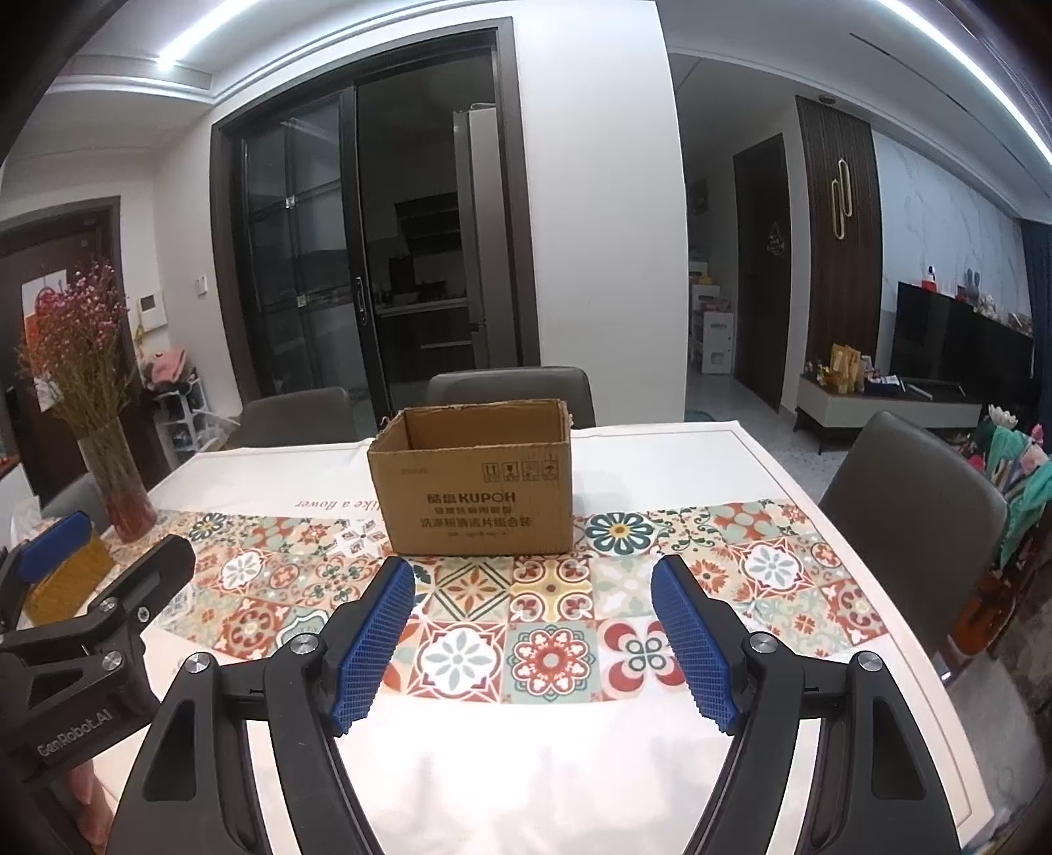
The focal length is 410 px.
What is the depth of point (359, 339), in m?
1.666
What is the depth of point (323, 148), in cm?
123.6
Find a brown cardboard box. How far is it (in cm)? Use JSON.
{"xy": [473, 479], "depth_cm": 43.6}
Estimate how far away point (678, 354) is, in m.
1.494
